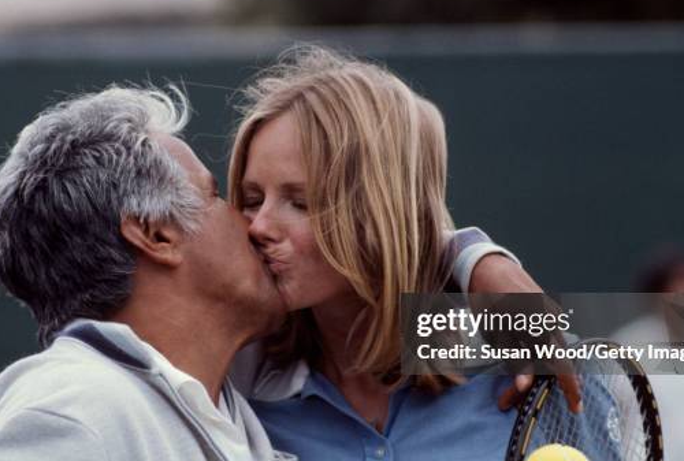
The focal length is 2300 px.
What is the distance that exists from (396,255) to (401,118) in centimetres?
31

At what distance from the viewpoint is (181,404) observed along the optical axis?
4106 millimetres

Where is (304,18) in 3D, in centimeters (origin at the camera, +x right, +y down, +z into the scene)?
(-44, -246, 2665)

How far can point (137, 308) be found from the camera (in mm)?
4354

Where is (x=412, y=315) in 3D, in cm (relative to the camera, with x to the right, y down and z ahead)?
(14, 17, 456)

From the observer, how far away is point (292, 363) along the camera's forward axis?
4.81 meters

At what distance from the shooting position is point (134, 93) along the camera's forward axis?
4.71 metres

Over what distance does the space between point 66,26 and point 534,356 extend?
80.6 ft

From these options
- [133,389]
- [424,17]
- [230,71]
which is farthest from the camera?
[424,17]

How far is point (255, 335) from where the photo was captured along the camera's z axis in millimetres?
4574

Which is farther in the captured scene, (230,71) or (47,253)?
(230,71)

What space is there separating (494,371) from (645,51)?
29.7ft

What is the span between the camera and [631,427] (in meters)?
4.69

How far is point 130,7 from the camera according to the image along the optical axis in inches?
1078

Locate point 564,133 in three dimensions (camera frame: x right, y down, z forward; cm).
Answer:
(130, -57, 1348)

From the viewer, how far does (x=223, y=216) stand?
455 centimetres

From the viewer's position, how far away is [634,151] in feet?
44.6

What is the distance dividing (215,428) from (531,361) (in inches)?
26.7

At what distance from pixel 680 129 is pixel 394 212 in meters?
9.35

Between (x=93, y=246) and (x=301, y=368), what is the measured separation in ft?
2.11

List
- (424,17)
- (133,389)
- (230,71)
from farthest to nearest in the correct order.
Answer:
(424,17)
(230,71)
(133,389)

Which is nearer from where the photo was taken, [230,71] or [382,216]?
[382,216]

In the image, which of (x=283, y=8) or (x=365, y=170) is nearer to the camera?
(x=365, y=170)
